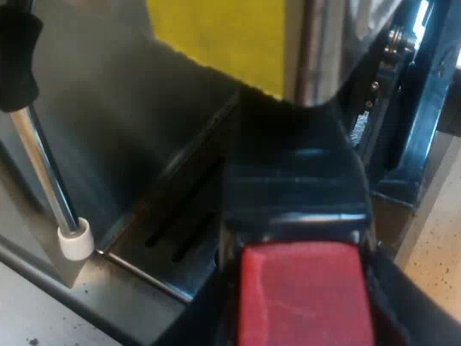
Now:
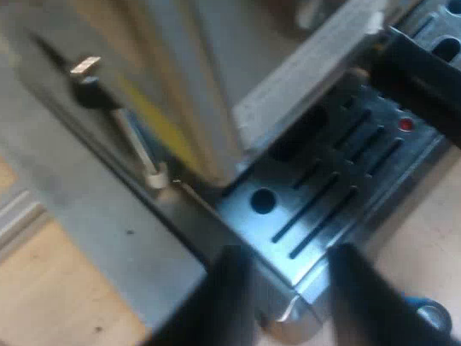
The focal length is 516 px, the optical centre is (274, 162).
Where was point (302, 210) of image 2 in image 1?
hidden
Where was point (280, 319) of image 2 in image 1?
out of view
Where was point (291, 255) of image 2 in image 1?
hidden
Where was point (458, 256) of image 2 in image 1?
out of view
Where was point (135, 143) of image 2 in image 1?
[39, 185]
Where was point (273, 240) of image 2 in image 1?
hidden
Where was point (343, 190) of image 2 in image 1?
hidden
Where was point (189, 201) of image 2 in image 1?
[123, 277]
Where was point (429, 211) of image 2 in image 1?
[423, 244]
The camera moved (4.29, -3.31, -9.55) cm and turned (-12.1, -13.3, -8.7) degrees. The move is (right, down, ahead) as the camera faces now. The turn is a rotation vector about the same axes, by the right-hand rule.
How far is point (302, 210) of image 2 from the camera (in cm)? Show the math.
In image 1: hidden, so can't triangulate
Depth ≈ 34.3 cm
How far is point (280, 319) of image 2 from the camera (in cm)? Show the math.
In image 1: out of view, so can't triangulate
Depth ≈ 32.0 cm
